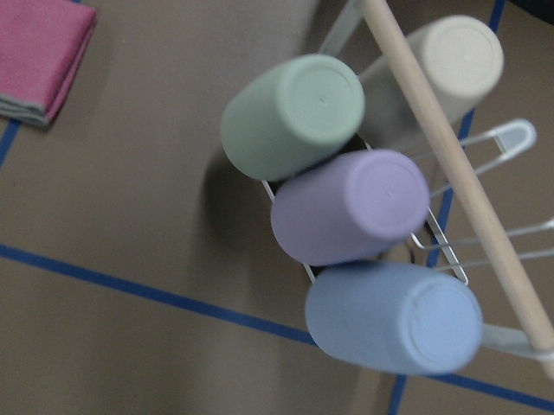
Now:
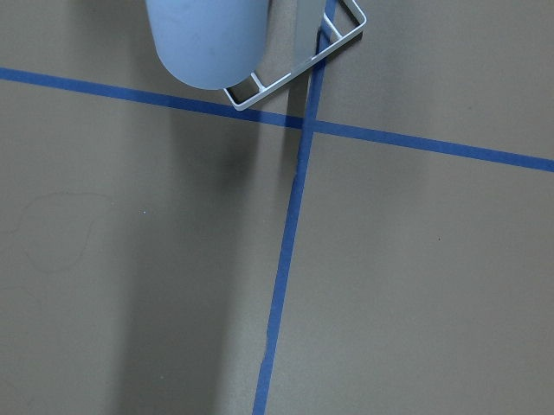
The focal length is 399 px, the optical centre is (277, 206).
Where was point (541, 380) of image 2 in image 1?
out of view
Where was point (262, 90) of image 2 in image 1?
hidden
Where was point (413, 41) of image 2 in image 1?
[502, 300]
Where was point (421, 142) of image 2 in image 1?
[504, 394]
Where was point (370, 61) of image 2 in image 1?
hidden
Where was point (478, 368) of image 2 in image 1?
out of view
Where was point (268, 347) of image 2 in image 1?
out of view
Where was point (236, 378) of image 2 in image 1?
out of view
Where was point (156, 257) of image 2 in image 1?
out of view
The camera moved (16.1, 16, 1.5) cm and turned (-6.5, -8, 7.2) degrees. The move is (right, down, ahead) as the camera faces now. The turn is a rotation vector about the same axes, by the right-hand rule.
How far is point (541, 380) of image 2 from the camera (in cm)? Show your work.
Same point in image 1: out of view, so can't triangulate
Depth ~ 33.3 cm
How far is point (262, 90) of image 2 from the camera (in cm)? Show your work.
Same point in image 1: hidden, so can't triangulate
Depth ~ 33.3 cm
